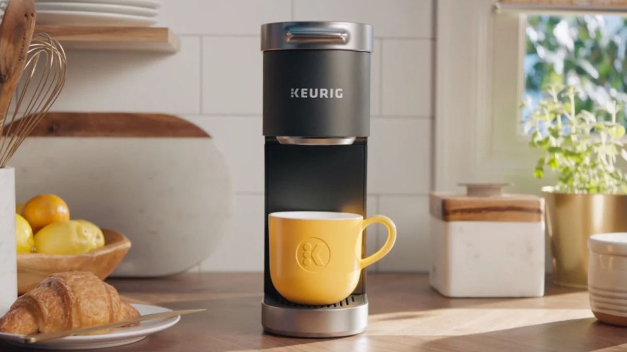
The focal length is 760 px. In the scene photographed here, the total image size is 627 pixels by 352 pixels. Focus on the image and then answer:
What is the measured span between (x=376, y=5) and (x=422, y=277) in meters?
0.45

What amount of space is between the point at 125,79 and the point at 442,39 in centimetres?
53

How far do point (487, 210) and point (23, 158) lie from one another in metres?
0.74

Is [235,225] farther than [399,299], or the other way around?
[235,225]

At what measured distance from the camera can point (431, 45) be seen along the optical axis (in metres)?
1.27

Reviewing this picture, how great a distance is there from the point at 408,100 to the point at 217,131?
32 cm

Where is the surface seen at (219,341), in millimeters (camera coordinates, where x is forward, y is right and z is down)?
(799, -99, 174)

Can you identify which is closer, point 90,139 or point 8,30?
point 8,30

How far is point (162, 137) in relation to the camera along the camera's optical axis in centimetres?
125

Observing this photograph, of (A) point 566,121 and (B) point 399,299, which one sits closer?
(B) point 399,299

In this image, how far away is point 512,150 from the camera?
1302 millimetres

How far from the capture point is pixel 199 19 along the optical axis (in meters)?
1.25

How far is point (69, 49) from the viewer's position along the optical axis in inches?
48.6

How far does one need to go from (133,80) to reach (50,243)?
1.12ft

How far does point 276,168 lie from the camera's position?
84 centimetres

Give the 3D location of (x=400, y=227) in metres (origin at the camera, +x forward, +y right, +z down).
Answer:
(1.29, 0.15, 0.09)

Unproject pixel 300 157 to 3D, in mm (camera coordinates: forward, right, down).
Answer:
(846, -14, -20)

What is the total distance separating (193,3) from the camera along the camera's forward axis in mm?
1252

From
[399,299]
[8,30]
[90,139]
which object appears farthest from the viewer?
[90,139]

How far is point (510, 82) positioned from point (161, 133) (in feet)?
1.95

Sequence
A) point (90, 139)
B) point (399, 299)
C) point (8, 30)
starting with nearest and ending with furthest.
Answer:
point (8, 30)
point (399, 299)
point (90, 139)

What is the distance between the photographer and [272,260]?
813 mm

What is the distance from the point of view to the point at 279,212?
2.77 ft
